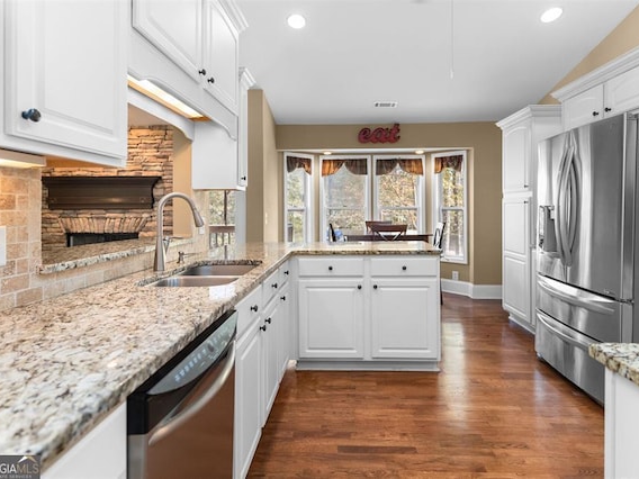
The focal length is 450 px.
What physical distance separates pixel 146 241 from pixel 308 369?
1547 mm

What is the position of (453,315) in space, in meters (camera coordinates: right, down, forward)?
(1.59, 0.89, 5.29)

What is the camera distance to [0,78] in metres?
0.91

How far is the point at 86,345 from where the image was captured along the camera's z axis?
3.10ft

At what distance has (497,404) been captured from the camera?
273 cm

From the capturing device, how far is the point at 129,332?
106 cm

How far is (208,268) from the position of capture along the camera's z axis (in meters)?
2.58

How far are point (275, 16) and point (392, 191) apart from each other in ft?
12.0

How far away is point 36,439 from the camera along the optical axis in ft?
1.85

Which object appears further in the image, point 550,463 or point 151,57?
point 550,463

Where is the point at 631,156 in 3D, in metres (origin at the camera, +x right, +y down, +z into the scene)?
(1.81, -0.48, 2.58)

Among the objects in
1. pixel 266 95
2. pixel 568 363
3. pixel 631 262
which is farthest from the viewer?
pixel 266 95

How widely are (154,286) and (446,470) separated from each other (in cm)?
153

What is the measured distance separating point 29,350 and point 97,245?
1457mm

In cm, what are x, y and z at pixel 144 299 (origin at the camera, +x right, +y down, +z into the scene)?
(-57, 19, 147)

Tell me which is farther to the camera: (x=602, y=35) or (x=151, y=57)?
(x=602, y=35)

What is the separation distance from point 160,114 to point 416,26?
3.09 m

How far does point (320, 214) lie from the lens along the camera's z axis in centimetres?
715

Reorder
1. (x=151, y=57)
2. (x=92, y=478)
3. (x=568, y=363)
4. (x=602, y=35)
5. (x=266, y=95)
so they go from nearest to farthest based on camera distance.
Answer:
(x=92, y=478)
(x=151, y=57)
(x=568, y=363)
(x=602, y=35)
(x=266, y=95)

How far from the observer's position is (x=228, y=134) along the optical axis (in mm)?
2748

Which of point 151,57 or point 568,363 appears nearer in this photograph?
point 151,57

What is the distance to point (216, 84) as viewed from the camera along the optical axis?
234cm

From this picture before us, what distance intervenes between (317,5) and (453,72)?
6.13 ft
